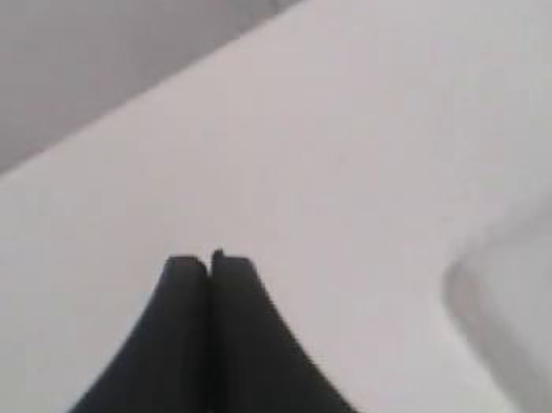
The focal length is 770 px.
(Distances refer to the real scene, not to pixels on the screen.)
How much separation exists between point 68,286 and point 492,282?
250mm

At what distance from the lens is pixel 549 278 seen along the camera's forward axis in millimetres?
404

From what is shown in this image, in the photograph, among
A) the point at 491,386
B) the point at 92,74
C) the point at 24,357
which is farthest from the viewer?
the point at 92,74

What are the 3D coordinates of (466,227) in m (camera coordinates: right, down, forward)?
(0.100, 0.010, 0.430)

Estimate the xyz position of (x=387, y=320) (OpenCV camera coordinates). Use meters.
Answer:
(0.056, 0.057, 0.418)

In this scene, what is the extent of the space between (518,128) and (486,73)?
4.5cm

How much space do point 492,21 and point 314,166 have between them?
146 mm

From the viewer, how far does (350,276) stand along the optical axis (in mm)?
436

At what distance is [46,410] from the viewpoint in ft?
1.476

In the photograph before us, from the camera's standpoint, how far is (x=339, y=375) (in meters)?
0.411

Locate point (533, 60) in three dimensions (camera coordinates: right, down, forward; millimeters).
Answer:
(152, -87, 472)

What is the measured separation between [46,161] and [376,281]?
260mm

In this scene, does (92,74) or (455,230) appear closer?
(455,230)

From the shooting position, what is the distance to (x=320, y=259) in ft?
1.467

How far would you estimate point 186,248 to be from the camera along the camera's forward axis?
0.477 m

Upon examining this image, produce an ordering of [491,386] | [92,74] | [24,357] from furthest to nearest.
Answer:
[92,74] → [24,357] → [491,386]

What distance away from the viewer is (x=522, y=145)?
1.461 feet

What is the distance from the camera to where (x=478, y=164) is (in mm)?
448

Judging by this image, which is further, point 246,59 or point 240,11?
point 240,11

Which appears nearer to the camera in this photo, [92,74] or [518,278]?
[518,278]

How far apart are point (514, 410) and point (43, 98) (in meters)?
0.826

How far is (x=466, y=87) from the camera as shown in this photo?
1.565 feet

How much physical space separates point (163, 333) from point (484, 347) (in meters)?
0.321
